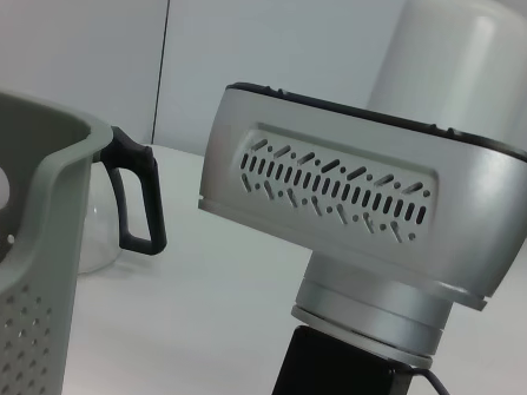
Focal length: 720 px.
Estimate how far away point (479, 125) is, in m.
0.266
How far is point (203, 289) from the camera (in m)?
0.607
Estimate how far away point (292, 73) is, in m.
0.922
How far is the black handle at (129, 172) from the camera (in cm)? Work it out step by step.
Actual size ≈ 11.2 cm
Endpoints: (118, 127), (151, 254)
Size in pixels = √((151 - 118)² + (254 - 127)²) = 131 px
Depth = focal length · actual size / size in pixels = 720 · 11.2 / 131 = 61.6 cm
